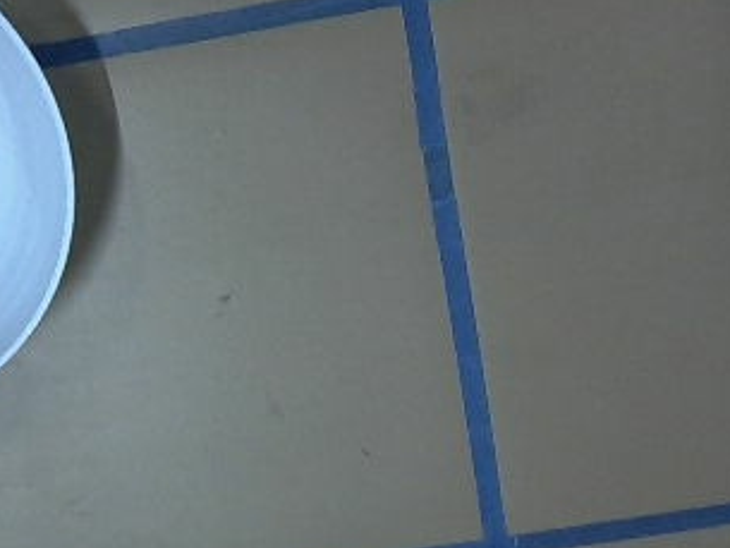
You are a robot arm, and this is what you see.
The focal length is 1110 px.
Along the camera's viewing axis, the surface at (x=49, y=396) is 46.9 centimetres out.
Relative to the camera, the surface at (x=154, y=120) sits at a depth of 43.3 centimetres.
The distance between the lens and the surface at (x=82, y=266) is 45.2 centimetres.
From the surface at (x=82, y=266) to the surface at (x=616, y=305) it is 21.7 centimetres.
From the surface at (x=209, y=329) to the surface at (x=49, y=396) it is 7.5 centimetres.
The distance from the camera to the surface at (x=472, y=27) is 42.2 centimetres.
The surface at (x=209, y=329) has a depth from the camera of 46.0 centimetres.
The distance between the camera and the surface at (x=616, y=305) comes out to 45.7 centimetres.
